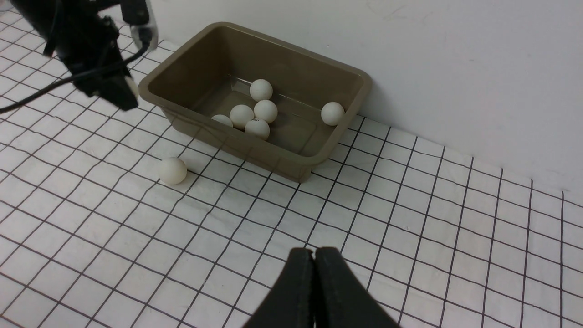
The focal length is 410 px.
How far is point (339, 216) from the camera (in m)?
0.60
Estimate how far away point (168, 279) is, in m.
0.52
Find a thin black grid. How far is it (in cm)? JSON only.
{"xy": [410, 156], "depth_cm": 68.1}
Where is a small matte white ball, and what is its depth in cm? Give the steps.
Position in the image: (171, 166)
Edges: (158, 171), (186, 171)
Size in pixels = 186 − 158 = 28 px
Real size ≈ 3.9 cm
Distance = focal length × real size ÷ size in pixels = 410 × 3.9 ÷ 28 = 57.1 cm
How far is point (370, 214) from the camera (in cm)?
60.5
